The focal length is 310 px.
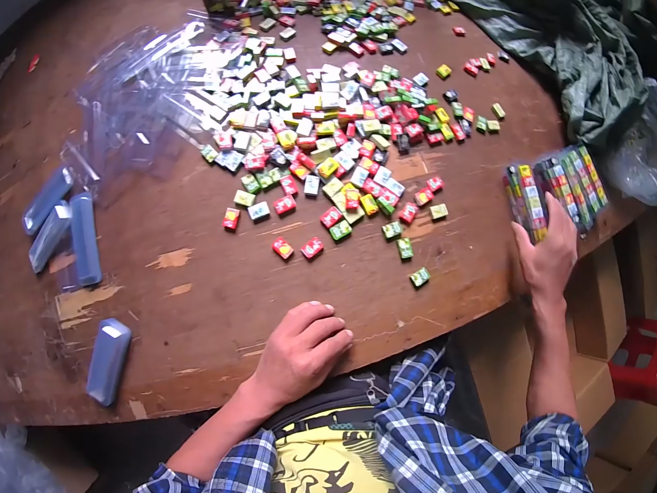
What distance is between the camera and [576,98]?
1.255 feet

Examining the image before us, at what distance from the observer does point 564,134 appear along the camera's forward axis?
0.46 m

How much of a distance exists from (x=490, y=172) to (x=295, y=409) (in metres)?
0.45

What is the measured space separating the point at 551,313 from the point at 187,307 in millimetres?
487

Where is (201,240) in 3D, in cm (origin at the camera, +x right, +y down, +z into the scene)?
(-17.0, -0.8, 39.0)

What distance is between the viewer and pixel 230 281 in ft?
1.28

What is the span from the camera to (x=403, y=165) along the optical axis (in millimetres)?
425

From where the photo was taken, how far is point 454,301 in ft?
1.37

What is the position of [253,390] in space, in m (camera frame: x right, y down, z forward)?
(-0.091, 0.174, 0.338)

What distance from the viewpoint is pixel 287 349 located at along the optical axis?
32.6 centimetres

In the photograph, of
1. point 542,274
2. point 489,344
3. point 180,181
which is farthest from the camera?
point 489,344

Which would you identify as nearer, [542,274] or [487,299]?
[542,274]

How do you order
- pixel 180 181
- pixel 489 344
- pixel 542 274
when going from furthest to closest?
pixel 489 344, pixel 180 181, pixel 542 274

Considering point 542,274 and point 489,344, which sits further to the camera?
point 489,344

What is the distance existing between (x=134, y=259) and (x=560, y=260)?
1.914 ft

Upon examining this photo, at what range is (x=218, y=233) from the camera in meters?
0.39

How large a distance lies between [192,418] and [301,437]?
29.0 cm

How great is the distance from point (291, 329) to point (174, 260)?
187 millimetres

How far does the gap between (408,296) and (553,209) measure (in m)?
0.24

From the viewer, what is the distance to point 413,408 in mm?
350

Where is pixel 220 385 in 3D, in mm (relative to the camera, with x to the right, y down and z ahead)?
(-148, 191, 374)

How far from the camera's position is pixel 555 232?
32.9 centimetres

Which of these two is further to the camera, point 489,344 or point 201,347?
point 489,344
